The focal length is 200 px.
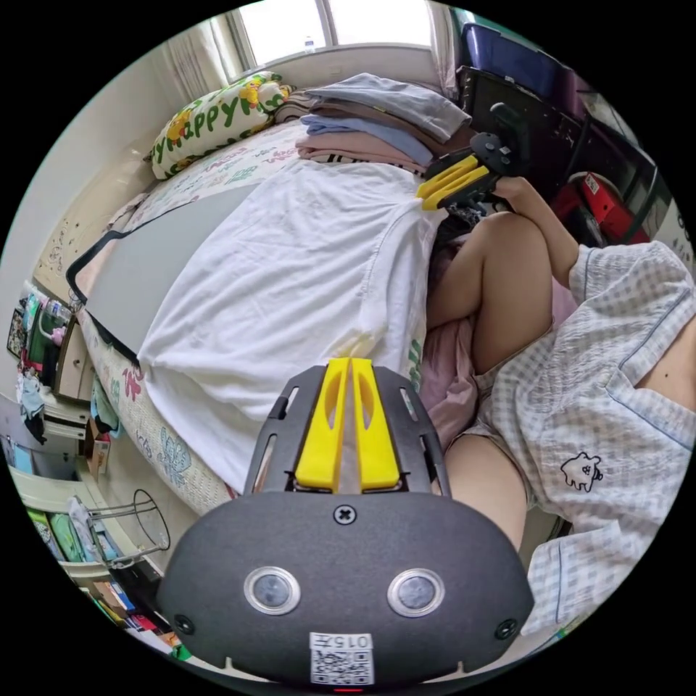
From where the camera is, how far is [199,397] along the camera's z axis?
229 mm

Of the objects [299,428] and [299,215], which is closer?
[299,428]

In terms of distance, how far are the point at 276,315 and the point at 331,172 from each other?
37.3 cm

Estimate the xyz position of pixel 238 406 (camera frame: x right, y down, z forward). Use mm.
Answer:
(-131, 61, 213)

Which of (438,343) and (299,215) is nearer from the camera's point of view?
(299,215)

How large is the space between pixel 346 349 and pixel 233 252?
0.28 metres

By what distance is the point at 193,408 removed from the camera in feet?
0.74

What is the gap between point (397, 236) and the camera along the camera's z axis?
0.845ft

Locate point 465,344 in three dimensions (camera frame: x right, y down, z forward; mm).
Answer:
(307, -28, 488)

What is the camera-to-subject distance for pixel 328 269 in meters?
0.25

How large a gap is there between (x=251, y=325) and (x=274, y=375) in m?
0.07

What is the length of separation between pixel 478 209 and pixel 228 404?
103.3 cm

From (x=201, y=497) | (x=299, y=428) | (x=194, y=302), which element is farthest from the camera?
(x=194, y=302)

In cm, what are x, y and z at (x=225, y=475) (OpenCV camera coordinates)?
(-15.0, 14.6, 19.2)

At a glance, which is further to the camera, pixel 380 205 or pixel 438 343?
pixel 438 343

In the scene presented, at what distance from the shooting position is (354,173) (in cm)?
33.0

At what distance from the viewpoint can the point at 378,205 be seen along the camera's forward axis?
28.5cm

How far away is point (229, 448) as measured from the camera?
20.6 centimetres

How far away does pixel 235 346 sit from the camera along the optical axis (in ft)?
0.73

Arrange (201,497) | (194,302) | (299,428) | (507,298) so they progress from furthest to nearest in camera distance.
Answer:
1. (507,298)
2. (194,302)
3. (201,497)
4. (299,428)

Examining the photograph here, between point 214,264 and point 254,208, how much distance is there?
16.8 centimetres

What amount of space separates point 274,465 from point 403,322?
0.20m

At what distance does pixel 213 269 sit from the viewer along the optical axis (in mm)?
281
